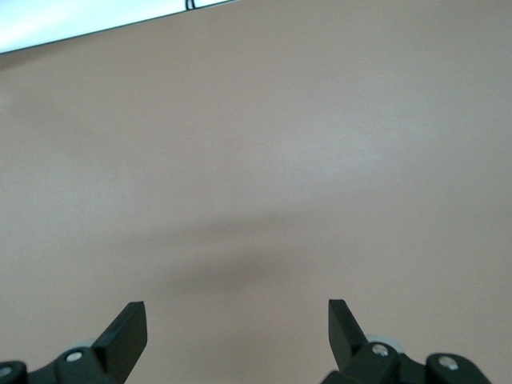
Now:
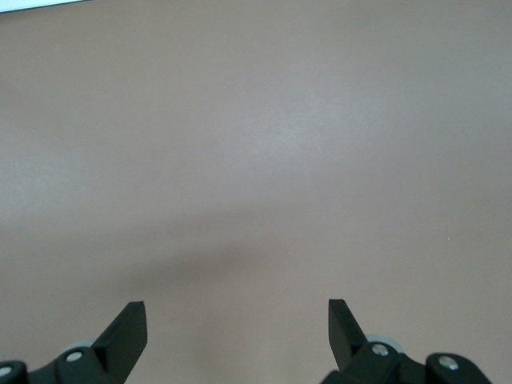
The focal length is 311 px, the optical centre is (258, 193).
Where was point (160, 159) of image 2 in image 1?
[211, 195]
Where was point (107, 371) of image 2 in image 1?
on the gripper
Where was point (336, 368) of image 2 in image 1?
on the gripper
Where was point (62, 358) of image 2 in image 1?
on the gripper
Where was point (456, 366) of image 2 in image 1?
on the gripper
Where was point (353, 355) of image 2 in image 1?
on the gripper
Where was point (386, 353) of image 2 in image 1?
on the gripper
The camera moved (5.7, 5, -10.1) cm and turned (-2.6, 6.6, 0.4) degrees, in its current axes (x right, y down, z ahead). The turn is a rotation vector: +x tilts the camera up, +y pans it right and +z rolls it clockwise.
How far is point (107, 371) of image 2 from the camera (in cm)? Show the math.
Match in image 1: it moves with the camera, so can't triangulate
Depth ≈ 8.9 cm
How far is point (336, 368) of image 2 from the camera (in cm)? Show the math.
Match in image 1: it moves with the camera, so can't triangulate
Depth ≈ 65.6 cm
